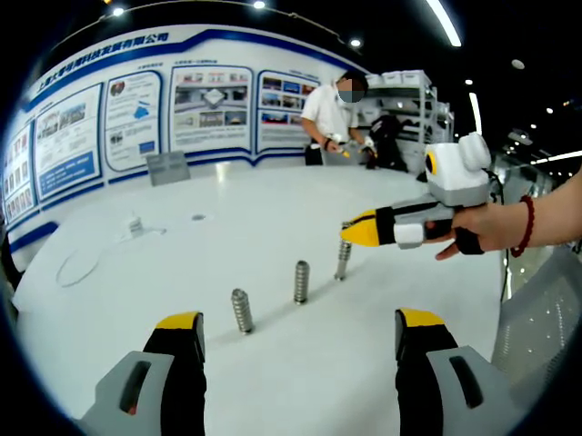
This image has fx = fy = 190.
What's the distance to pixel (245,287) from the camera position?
0.240 m
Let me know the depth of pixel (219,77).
1.557 m
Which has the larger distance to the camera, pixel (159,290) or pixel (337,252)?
Pixel (337,252)
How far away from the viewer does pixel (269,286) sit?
0.245 m
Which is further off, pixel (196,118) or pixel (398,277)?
Pixel (196,118)
